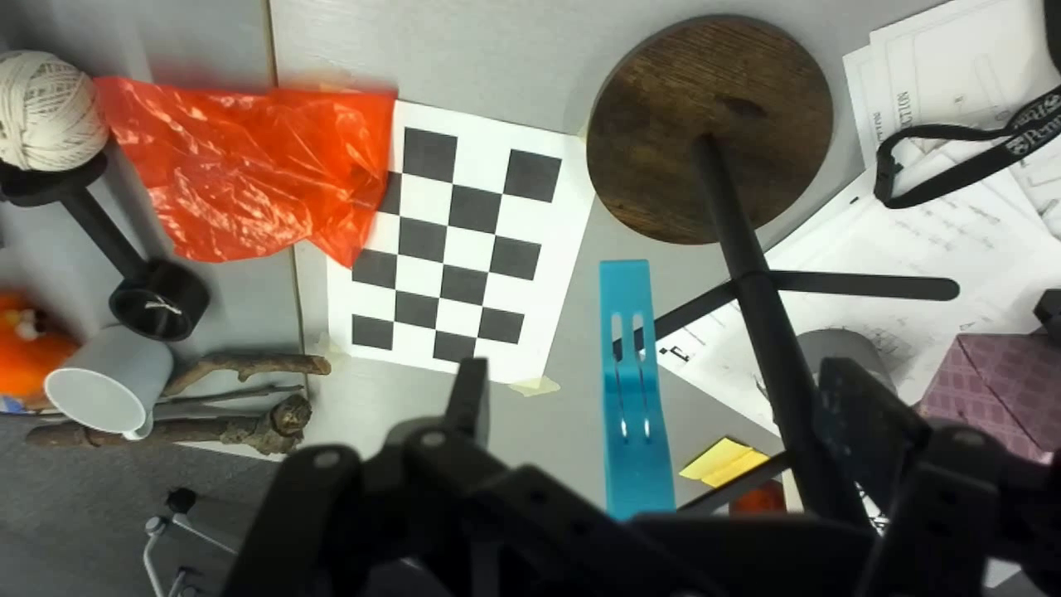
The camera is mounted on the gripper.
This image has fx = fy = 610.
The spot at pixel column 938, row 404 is 3.1 cm above the table.
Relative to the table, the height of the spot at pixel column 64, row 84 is 3.7 cm.
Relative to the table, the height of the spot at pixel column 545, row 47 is 0.0 cm.
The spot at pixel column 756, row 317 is 20.5 cm above the table.
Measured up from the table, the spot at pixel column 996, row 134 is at 1.9 cm.
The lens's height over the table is 42.4 cm.
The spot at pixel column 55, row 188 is 6.6 cm above the table.
